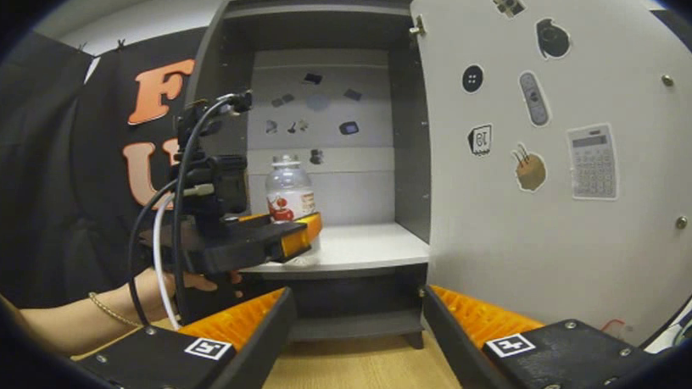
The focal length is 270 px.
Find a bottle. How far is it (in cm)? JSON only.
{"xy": [292, 204], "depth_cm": 35.3}
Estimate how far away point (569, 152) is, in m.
0.145
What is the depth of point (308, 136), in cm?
69.5
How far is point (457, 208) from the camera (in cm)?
33.0
